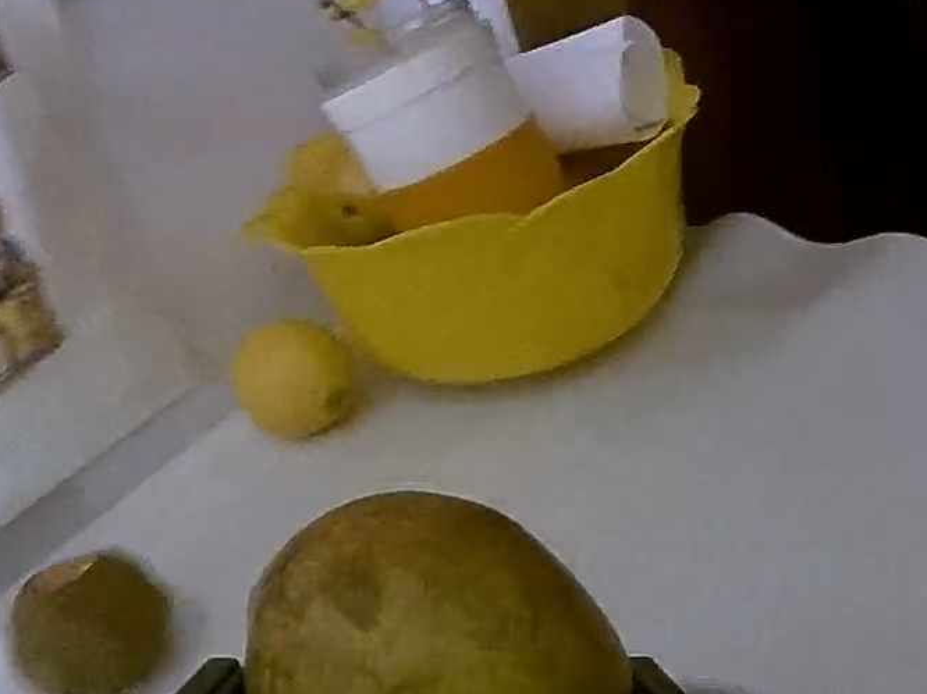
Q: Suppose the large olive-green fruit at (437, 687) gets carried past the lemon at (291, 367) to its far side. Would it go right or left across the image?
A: left
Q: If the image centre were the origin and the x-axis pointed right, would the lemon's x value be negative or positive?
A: negative
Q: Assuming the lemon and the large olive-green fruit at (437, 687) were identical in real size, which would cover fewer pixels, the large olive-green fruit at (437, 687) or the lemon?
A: the lemon
